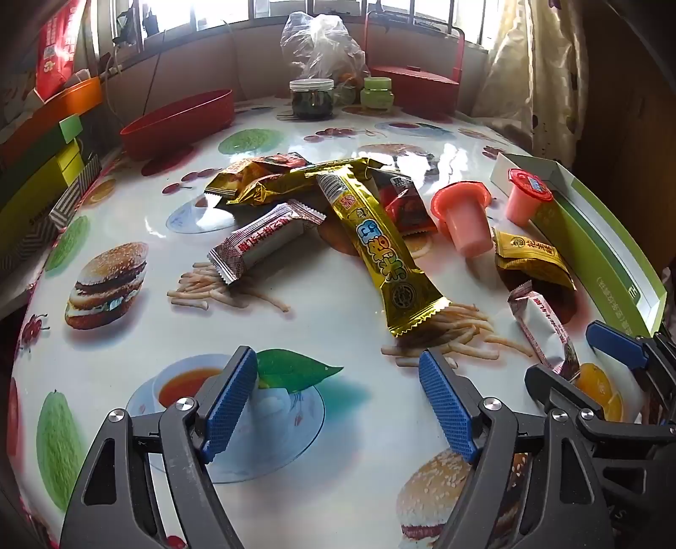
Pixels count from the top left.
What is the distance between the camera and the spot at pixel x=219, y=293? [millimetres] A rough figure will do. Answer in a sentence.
I'd say 145 millimetres.
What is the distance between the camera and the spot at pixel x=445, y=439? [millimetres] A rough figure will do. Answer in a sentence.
I'd say 96 millimetres.
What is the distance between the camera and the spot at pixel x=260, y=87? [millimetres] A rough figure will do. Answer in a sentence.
I'd say 472 millimetres.
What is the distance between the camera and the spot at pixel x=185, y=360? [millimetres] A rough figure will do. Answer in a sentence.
I'd say 118 millimetres.
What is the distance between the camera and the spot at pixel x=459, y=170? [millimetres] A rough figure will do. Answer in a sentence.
I'd say 246 millimetres.
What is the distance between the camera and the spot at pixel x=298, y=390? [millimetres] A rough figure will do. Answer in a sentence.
I'd say 113 millimetres.
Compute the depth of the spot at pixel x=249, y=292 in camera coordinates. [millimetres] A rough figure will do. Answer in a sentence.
It's roughly 146 millimetres from the lens.
